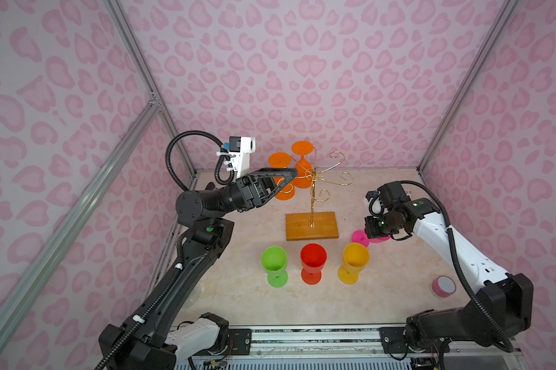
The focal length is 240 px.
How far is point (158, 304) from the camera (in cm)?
41.2
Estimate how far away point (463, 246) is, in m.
0.482
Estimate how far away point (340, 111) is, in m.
1.023
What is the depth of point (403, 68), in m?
0.890
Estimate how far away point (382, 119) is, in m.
1.054
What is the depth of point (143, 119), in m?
0.848
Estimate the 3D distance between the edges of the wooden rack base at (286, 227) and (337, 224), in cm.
21.5
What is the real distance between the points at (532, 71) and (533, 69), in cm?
0.7
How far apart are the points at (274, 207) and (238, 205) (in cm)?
58.4
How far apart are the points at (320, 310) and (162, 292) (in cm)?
55.2
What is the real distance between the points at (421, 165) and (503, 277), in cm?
89.9
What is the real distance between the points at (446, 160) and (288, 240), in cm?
79.5
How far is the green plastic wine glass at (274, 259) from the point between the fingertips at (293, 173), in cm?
43.1
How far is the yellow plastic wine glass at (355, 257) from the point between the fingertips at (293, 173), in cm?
46.7
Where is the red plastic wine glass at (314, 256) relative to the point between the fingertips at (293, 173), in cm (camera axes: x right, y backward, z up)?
6.5, -30.0, -25.0
